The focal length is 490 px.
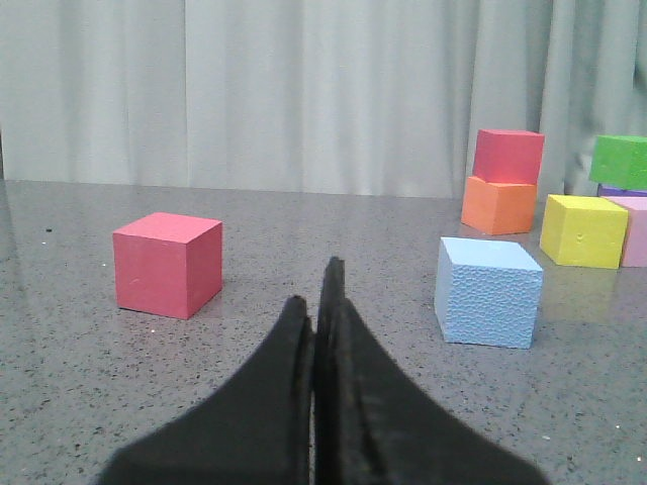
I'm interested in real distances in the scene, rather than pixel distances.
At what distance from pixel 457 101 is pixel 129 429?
25.89 inches

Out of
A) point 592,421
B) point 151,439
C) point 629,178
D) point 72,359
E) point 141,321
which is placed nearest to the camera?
point 151,439

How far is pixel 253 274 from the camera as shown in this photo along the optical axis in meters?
0.457

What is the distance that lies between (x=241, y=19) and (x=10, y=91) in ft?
1.210

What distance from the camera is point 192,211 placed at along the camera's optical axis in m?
0.655

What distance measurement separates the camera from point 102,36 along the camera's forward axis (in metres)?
0.735

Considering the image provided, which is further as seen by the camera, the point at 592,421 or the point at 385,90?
the point at 385,90

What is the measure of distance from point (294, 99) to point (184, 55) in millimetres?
174

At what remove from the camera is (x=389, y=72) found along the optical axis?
2.429 ft

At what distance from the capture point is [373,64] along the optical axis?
737mm

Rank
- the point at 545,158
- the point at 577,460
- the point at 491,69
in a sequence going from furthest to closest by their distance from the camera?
the point at 545,158 > the point at 491,69 > the point at 577,460

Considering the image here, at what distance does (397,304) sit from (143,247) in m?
0.204

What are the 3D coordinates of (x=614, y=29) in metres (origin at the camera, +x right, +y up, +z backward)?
(0.424, 0.279, -0.731)

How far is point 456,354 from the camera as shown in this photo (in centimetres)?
33.8

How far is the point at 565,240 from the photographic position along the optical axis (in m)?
0.510

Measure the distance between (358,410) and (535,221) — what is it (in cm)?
66.4

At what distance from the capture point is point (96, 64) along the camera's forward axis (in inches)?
29.34

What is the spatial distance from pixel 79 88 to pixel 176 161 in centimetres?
17.6

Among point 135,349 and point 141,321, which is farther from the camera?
point 141,321

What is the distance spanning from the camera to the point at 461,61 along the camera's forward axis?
750 millimetres

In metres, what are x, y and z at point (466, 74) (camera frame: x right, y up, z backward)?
(0.215, 0.221, -0.754)

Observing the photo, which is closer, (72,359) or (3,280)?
(72,359)

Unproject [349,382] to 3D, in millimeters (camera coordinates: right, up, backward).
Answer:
(4, -26, -81)
